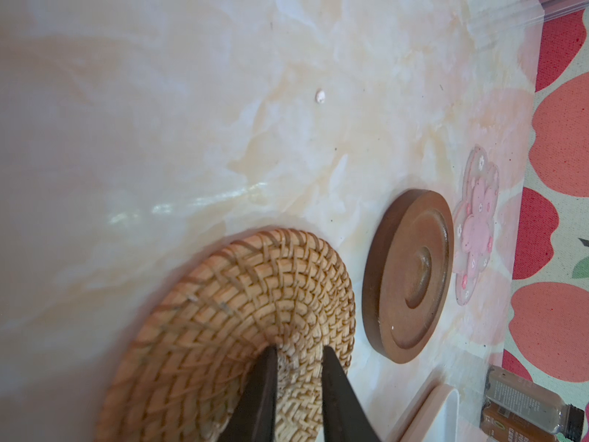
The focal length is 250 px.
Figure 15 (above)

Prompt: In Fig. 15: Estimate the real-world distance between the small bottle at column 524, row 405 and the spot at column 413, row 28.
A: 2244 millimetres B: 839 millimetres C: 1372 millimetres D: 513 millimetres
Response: D

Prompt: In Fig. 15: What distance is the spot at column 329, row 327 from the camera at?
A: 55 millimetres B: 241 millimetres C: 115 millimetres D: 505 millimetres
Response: C

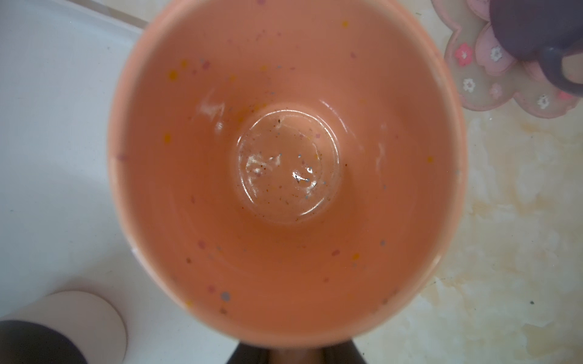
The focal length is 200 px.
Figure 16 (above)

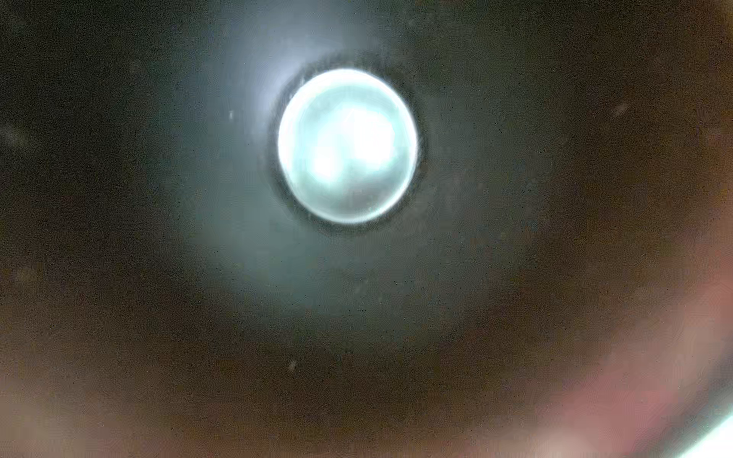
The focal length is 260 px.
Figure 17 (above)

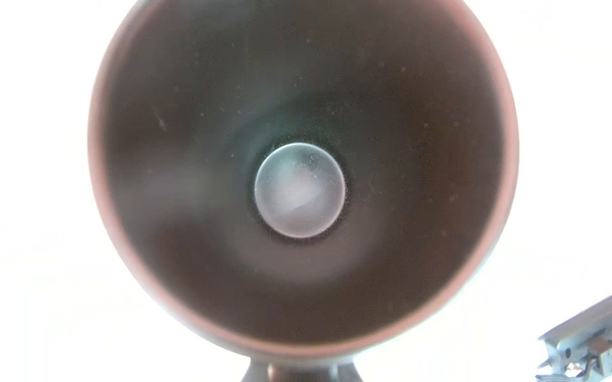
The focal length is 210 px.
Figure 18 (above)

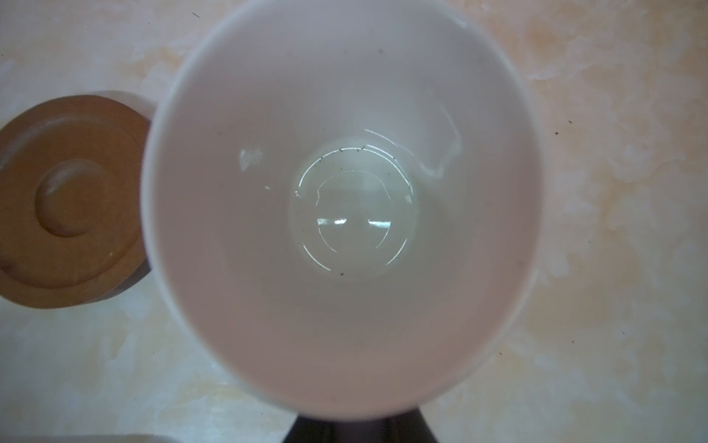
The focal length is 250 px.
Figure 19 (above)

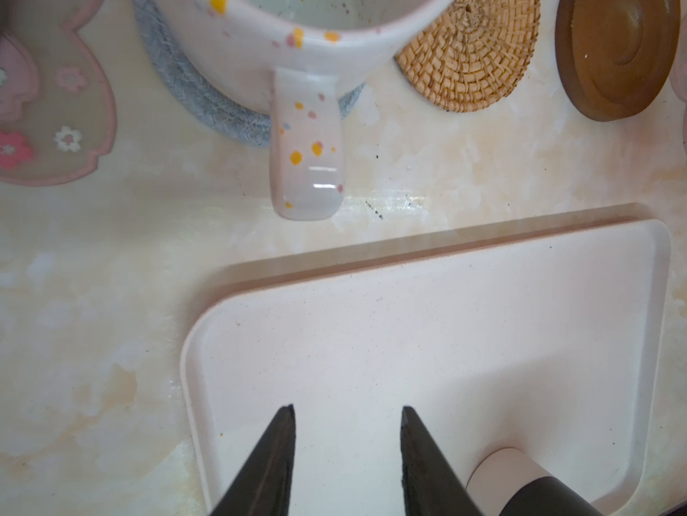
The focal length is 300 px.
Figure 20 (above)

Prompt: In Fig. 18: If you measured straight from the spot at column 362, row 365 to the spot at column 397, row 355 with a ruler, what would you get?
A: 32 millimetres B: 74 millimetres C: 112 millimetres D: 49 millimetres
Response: A

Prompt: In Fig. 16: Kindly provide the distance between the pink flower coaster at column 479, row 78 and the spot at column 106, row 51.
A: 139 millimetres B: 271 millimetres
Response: B

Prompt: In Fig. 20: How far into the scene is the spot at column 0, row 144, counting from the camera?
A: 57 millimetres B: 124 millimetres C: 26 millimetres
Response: B

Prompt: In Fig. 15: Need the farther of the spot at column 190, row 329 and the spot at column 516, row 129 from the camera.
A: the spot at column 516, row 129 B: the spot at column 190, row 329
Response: A

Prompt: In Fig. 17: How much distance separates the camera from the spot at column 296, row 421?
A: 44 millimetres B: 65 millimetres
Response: B

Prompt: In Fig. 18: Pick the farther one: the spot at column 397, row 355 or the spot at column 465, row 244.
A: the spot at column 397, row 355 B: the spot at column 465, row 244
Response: A

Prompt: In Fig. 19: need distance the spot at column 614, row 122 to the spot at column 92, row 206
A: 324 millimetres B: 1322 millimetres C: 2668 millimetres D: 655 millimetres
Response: A

